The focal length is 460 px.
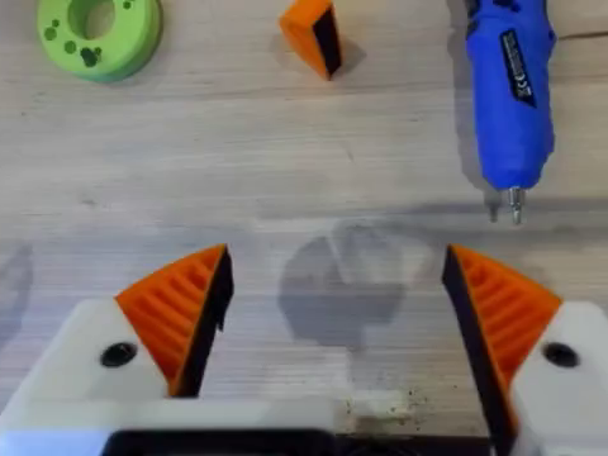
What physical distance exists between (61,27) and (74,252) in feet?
0.554

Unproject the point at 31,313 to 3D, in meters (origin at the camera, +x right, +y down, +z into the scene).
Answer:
(-0.213, 0.067, 0.375)

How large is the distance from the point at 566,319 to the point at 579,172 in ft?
0.628

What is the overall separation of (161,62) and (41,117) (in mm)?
106

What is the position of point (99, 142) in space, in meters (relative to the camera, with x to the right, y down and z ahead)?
(-0.158, -0.066, 0.367)

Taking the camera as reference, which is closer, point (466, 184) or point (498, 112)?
point (498, 112)

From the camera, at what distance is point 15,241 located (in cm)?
37.7

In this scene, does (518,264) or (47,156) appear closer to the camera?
(518,264)

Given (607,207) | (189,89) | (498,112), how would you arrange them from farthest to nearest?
(189,89), (607,207), (498,112)

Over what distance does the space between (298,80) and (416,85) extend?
0.284ft

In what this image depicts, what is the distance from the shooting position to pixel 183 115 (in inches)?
14.04

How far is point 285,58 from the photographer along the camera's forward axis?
0.345 metres

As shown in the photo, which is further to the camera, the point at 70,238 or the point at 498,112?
the point at 70,238

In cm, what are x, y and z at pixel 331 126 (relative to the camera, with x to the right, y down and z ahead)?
(2.0, -7.5, 34.0)

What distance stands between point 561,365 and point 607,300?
20.5cm

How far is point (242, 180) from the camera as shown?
350 millimetres

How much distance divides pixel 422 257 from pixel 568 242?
0.333 ft

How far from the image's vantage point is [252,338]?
1.144 ft

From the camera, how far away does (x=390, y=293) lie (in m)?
0.333

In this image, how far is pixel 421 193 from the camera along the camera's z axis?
330mm

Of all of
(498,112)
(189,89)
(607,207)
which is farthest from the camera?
(189,89)

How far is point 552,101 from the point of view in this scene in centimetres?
31.6

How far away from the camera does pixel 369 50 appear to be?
1.100ft
